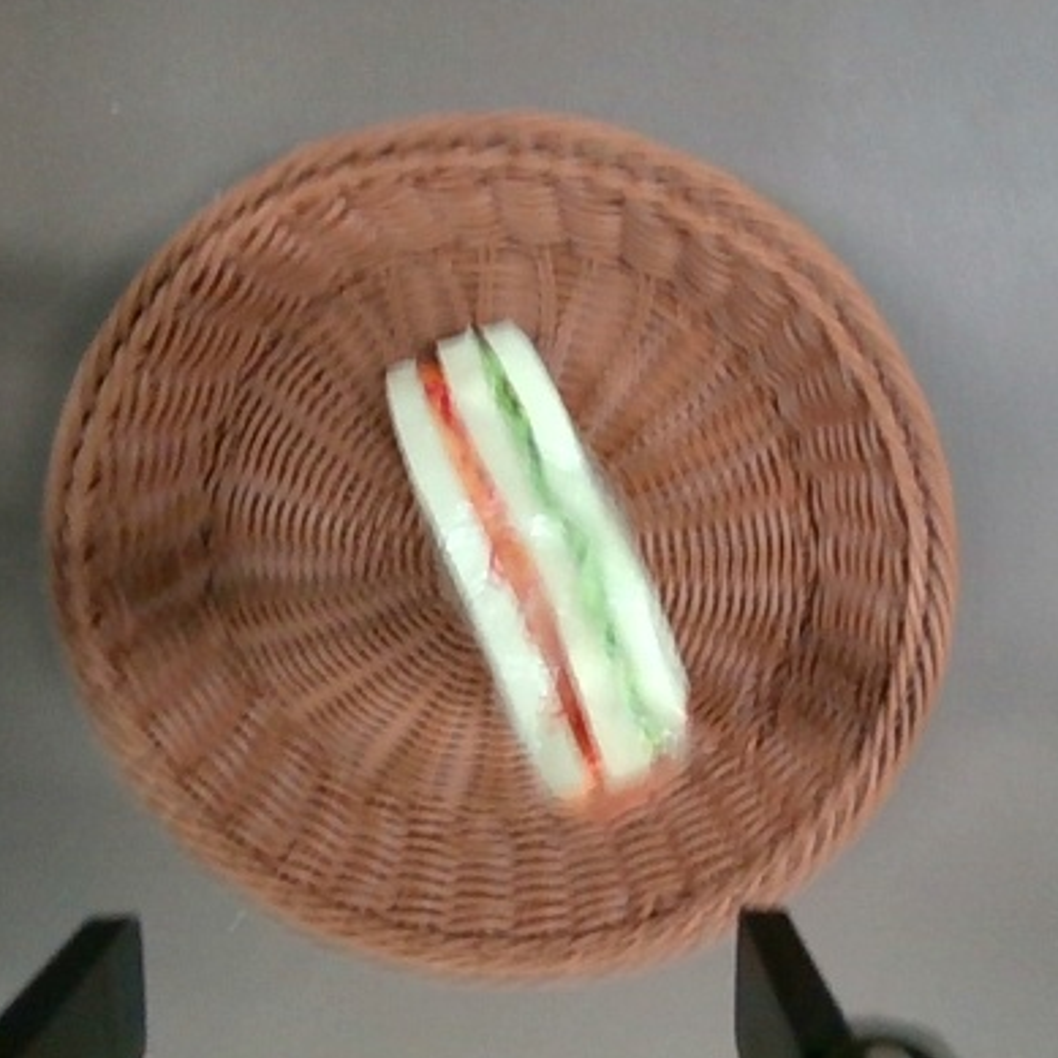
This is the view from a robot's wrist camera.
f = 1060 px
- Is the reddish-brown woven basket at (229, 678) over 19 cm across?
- yes
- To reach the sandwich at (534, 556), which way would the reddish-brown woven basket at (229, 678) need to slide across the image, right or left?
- right
